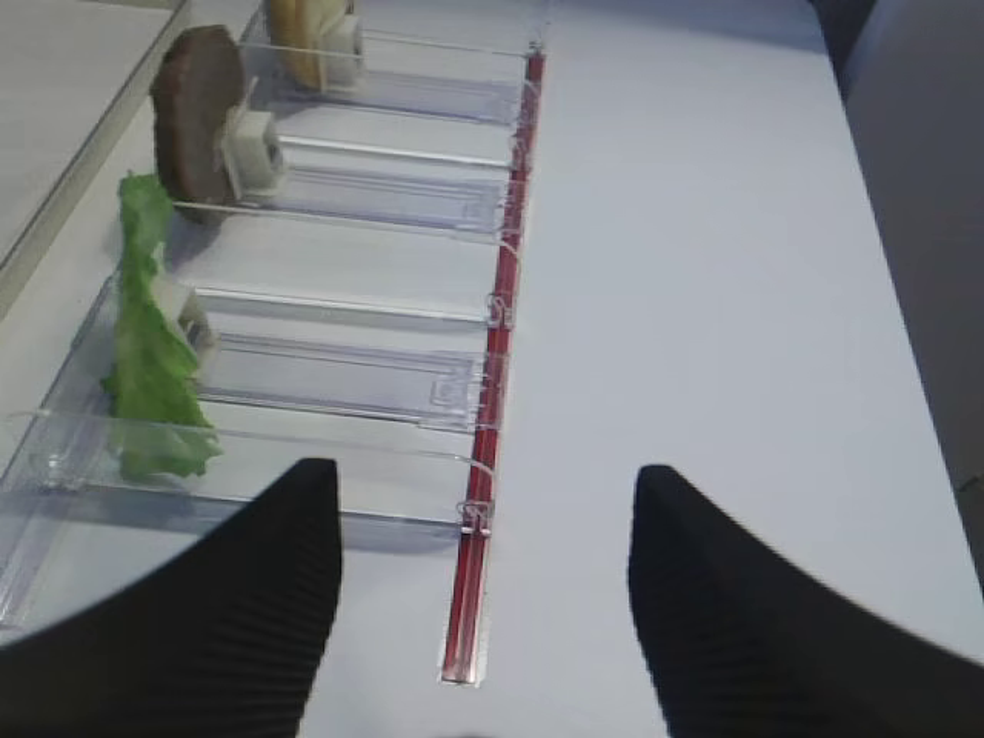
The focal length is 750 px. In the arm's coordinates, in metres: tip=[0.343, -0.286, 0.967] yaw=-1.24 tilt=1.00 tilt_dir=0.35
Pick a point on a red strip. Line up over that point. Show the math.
Red strip: at (458, 669)
Where the gripper would land: (503, 706)
Gap right in the image ≈ -0.016 m
Gap up in the image ≈ 0.012 m
Image right, in the arm's axes = (cos(yaw), sin(yaw)) = (cos(-1.24), sin(-1.24)) = (0.325, -0.946)
Image up, in the arm's axes = (-sin(yaw), cos(yaw)) = (0.946, 0.325)
Move = gap right × image right + gap up × image up = -0.016 × (0.325, -0.946) + 0.012 × (0.946, 0.325) = (0.006, 0.019) m
Goal = tip + move = (0.343, -0.286) + (0.006, 0.019) = (0.349, -0.267) m
Distance to move = √(0.006² + 0.019²) = 0.01992 m
Lined up before the move (within 0.02 m)? 0.01992 < 0.02, so yes
